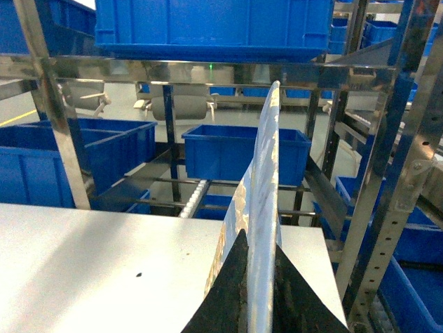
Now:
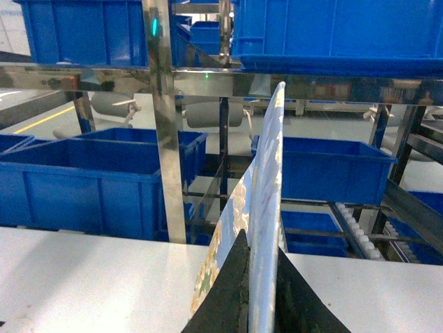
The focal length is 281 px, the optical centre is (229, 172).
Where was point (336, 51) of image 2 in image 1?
[173, 41]
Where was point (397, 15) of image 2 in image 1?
[215, 11]
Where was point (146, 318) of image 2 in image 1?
[30, 264]
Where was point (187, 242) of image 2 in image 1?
[92, 208]
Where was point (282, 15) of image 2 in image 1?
[128, 11]
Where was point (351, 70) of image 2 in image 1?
[190, 56]
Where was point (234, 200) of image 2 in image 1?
moved
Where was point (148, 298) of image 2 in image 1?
[38, 250]
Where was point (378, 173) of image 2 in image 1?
[297, 157]
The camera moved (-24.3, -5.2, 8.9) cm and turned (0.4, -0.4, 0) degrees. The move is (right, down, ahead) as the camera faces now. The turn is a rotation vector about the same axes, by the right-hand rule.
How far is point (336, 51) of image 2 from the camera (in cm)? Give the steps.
In image 1: (173, 41)
Lens distortion: small
Without the rotation = (173, 41) rotated by (-0.4, 0.4, 0) degrees = (175, 44)
Parallax in x = 175 − 336 = -161 px
Pixels from centre = 175 − 229 = -54 px
Depth = (focal length × move right − pixels from centre × move ahead) / parallax = (281 × (-24.3) − (-54) × 8.9) / (-161) = (-6828.3 − (-480.6)) / (-161) = -6347.7 / (-161) = 39.4 cm
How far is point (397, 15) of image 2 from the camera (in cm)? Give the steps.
In image 1: (215, 11)
Lens distortion: small
Without the rotation = (215, 11) rotated by (-0.4, 0.4, 0) degrees = (217, 14)
Parallax in x = 217 − 397 = -180 px
Pixels from centre = 217 − 229 = -12 px
Depth = (focal length × move right − pixels from centre × move ahead) / parallax = (281 × (-24.3) − (-12) × 8.9) / (-180) = (-6828.3 − (-106.8)) / (-180) = -6721.5 / (-180) = 37.3 cm
